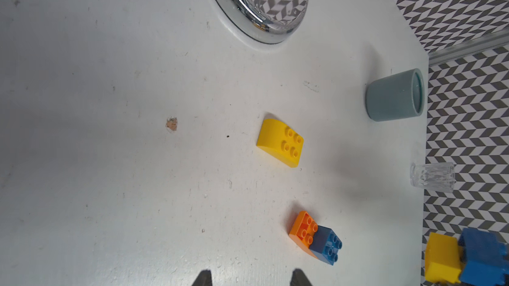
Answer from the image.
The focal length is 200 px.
Please estimate the fingertips' distance from the yellow lego brick at [279, 142].
A. 15.7 centimeters
B. 32.7 centimeters
C. 22.7 centimeters
A. 15.7 centimeters
left or right for the mounted blue brick at [326, 246]
A. left
B. right
B. right
Tell me which way, left or right, the TCP should go for the grey-blue cup at [395, 94].
A. right
B. left
A. right
how far forward must the claw go to be level with the grey-blue cup at [395, 94]
A. 30.3 centimeters
B. 49.7 centimeters
A. 30.3 centimeters
